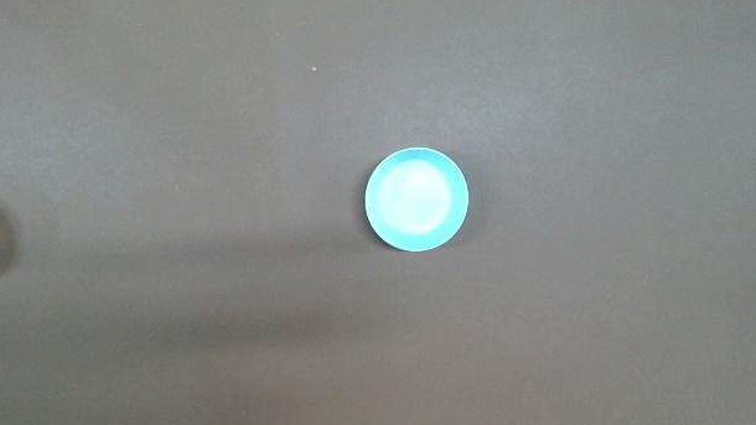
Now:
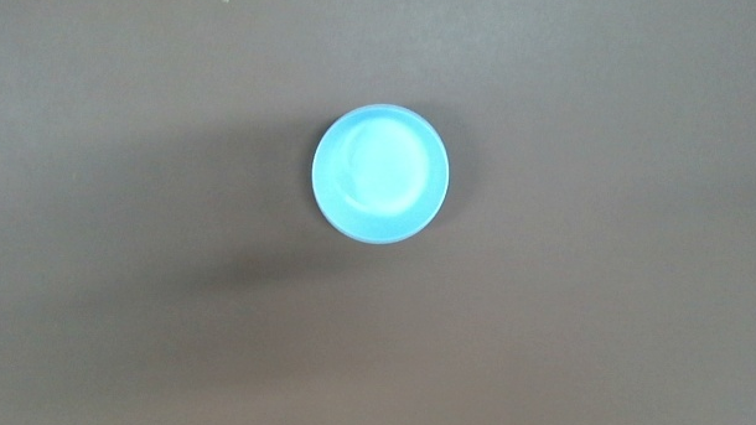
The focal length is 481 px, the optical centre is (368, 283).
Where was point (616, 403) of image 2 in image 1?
[599, 414]
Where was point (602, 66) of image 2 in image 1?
[583, 134]
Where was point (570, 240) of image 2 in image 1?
[560, 266]
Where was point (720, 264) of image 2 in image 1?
[679, 294]
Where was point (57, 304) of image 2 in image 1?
[137, 290]
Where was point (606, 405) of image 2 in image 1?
[591, 416]
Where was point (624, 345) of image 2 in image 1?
[604, 359]
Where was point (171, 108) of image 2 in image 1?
[260, 140]
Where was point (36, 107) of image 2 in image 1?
[158, 132]
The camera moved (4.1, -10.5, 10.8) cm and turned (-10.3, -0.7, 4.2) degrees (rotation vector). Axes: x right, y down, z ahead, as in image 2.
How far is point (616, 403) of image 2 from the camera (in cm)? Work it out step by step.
In image 1: (599, 414)
Lens distortion: small
With the camera's turn undone = (599, 414) rotated by (10.3, 0.7, -4.2) degrees = (605, 308)
Shift in y = 308 - 403 = -95 px
Pixels from centre = 308 - 283 = 25 px
Depth = (focal length × move down - pixels from centre × move ahead) / shift = (481 × (-10.5) - 25 × 10.8) / (-95) = (-5050.5 - 270) / (-95) = -5320.5 / (-95) = 56.0 cm
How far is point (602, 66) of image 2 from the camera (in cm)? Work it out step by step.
In image 1: (583, 134)
Lens distortion: small
With the camera's turn undone = (583, 134) rotated by (10.3, 0.7, -4.2) degrees = (592, 14)
Shift in y = 14 - 66 = -52 px
Pixels from centre = 14 - 283 = -269 px
Depth = (focal length × move down - pixels from centre × move ahead) / shift = (481 × (-10.5) - (-269) × 10.8) / (-52) = (-5050.5 - (-2905.2)) / (-52) = -2145.3 / (-52) = 41.3 cm
